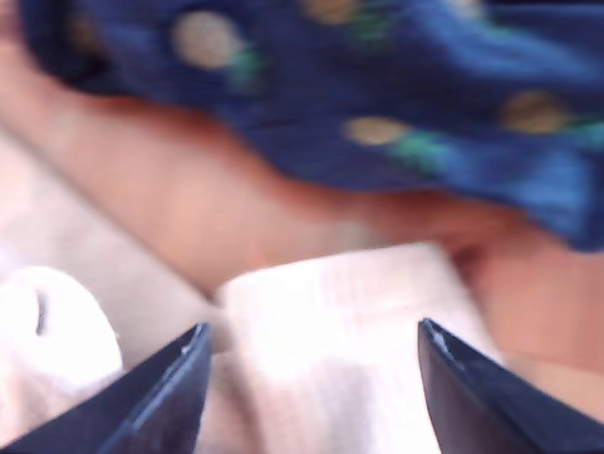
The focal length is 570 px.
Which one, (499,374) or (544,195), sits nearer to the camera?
(499,374)

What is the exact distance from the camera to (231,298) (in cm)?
13.9

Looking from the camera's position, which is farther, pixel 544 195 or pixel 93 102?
pixel 93 102

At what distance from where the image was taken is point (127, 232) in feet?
0.553

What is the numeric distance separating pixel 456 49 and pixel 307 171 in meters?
0.047

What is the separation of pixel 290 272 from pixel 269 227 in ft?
0.105

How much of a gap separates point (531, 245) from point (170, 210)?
0.363 ft

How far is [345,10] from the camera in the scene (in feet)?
0.462

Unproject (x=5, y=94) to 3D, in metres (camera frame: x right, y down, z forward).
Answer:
(-0.089, -0.040, 0.170)

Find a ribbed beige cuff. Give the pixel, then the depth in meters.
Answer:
(324, 411), 0.129 meters

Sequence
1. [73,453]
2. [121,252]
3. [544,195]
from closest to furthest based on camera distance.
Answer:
1. [73,453]
2. [544,195]
3. [121,252]

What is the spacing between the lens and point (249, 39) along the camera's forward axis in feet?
0.472

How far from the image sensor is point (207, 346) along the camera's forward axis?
0.415 ft

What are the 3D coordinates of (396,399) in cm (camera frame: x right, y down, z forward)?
(2.2, 4.0, 13.3)

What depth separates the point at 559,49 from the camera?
5.57 inches

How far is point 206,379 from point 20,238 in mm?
78

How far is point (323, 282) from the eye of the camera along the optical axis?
0.143 meters

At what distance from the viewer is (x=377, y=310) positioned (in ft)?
0.473
